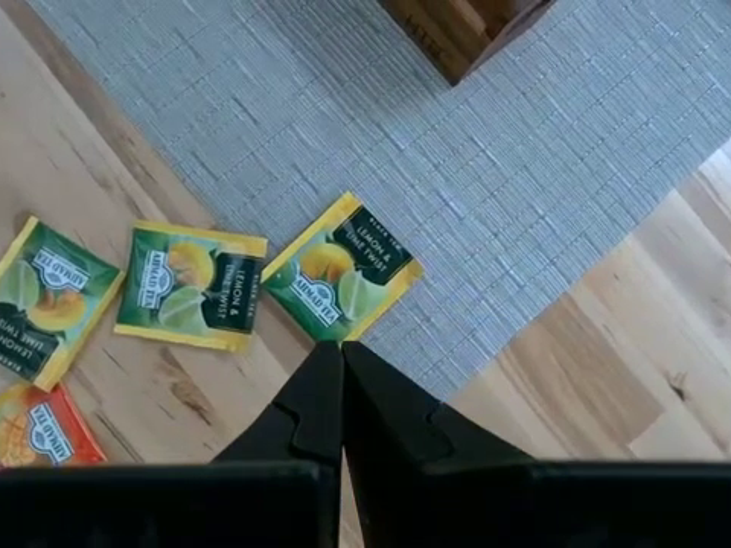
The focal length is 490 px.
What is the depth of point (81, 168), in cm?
28.4
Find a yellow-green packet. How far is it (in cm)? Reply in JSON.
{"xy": [25, 321], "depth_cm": 26.7}
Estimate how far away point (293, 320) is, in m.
0.284
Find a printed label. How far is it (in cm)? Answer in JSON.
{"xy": [63, 276], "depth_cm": 27.2}
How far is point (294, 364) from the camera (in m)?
0.281
